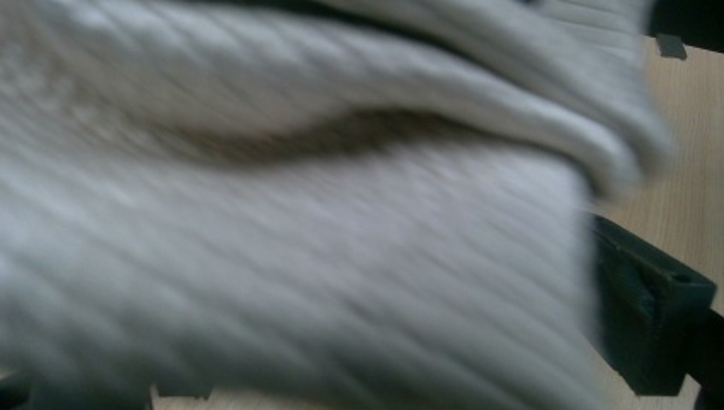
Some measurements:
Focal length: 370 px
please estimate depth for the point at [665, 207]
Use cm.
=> 22.0
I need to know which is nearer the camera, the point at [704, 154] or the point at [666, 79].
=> point at [704, 154]
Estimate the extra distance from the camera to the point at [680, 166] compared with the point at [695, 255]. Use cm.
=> 4.7
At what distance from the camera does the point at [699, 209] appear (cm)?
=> 21.9
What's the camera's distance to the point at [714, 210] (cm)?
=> 21.9
